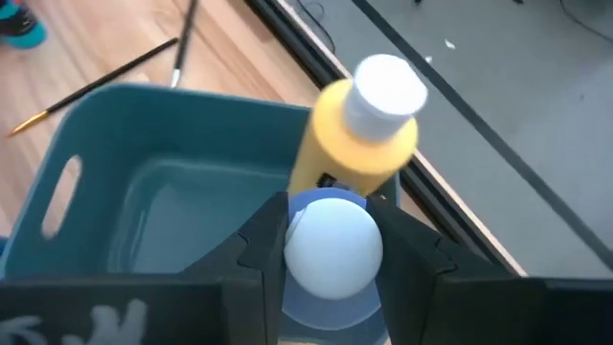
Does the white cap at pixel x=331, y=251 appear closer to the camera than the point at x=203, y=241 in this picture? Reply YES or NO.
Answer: YES
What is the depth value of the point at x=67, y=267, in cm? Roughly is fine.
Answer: ~17 centimeters
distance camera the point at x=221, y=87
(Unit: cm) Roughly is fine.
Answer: ~29 centimeters
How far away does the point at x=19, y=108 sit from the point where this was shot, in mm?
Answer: ~257 millimeters
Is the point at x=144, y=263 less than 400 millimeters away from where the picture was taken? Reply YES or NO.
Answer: YES
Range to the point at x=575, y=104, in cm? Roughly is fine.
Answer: ~154 centimeters
